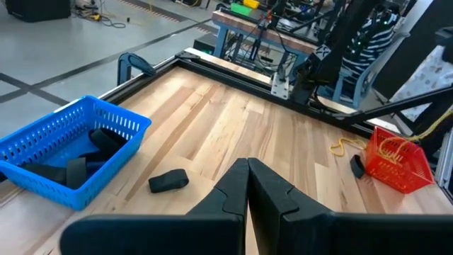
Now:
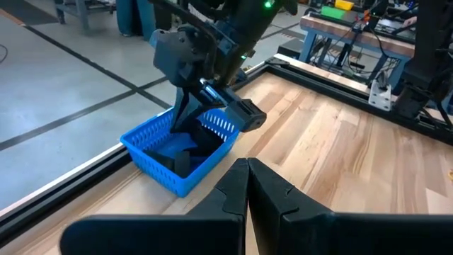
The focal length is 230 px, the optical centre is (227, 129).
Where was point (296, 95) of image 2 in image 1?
[208, 88]
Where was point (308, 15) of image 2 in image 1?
[219, 11]
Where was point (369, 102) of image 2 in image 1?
[271, 92]
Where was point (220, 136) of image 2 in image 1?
[125, 136]
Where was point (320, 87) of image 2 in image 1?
[230, 80]
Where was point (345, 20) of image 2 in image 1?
[252, 17]
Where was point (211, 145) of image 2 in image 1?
[113, 147]
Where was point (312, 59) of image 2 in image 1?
[227, 53]
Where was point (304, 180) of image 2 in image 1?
[215, 171]
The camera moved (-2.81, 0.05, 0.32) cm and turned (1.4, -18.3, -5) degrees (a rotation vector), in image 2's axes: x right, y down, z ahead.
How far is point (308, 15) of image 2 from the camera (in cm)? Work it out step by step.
Match in image 1: (219, 11)
Lens distortion: small
Without the rotation = (219, 11) rotated by (-1.4, 18.3, 5) degrees = (305, 16)
Parallax in x = 305 - 308 = -3 px, too small to triangulate
Estimated depth ~ 155.4 cm
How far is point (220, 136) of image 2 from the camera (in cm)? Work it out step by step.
Match in image 1: (125, 136)
Lens distortion: small
Without the rotation = (125, 136) rotated by (-1.4, 18.3, 5) degrees = (204, 136)
Parallax in x = 204 - 220 = -16 px
Pixels from centre = 204 - 227 = -23 px
Depth = (focal length * move right - pixels from centre * move ahead) / parallax = (230 * (-2.81) - (-23) * 0.32) / (-16) = (-646.3 - (-7.36)) / (-16) = -638.94 / (-16) = 39.9 cm
